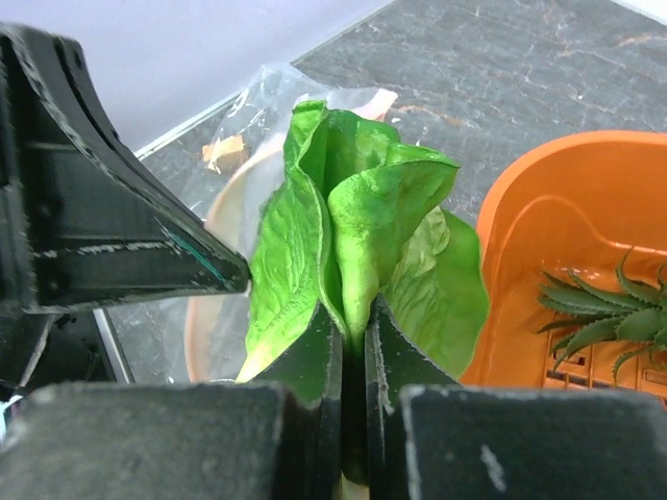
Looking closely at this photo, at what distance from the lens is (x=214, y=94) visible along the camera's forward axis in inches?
25.01

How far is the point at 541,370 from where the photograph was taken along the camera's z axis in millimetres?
333

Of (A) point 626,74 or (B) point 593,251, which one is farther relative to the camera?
(A) point 626,74

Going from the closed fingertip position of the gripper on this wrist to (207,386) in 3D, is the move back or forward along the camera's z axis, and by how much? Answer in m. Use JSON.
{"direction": "back", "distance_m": 0.114}

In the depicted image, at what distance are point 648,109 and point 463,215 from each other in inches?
9.08

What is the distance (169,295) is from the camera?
196mm

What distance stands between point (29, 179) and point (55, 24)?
0.47 m

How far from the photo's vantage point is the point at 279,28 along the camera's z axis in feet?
2.13

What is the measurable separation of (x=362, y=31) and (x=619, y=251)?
0.46 metres

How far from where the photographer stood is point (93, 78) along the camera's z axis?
0.58 m

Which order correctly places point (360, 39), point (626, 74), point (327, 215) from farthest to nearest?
point (360, 39) > point (626, 74) > point (327, 215)

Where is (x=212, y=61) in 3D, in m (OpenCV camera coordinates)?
(-0.168, -0.262, 0.637)

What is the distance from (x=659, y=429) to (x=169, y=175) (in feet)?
1.93

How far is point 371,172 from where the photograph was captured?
10.7 cm

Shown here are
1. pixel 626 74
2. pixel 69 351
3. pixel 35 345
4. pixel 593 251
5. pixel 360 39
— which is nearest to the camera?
pixel 593 251

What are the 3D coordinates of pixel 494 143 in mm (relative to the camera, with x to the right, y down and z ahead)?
(174, -115, 474)

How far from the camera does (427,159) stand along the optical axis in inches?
4.54

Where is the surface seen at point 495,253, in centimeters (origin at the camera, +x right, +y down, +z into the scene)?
(10.3, 0.2, 27.9)

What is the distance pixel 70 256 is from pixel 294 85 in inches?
18.58

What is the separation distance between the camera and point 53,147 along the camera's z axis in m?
0.16

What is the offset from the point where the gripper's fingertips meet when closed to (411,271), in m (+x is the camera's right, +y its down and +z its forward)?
(0.016, -0.011, -0.011)

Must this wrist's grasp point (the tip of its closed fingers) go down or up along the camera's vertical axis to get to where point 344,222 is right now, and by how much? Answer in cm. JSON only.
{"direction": "up", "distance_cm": 2.4}

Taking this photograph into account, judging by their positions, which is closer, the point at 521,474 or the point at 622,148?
the point at 521,474

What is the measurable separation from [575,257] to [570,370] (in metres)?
0.09

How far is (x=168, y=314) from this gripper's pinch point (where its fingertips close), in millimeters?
363

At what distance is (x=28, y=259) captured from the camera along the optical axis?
165 millimetres

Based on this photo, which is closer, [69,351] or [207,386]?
[207,386]
